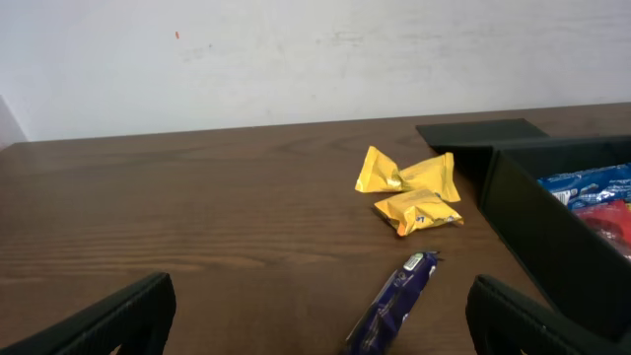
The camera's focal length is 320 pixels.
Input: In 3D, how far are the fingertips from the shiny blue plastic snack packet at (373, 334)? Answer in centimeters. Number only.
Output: 16.0
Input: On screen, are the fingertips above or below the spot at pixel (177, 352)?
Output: above
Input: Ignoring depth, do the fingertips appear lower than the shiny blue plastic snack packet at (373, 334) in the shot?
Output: no
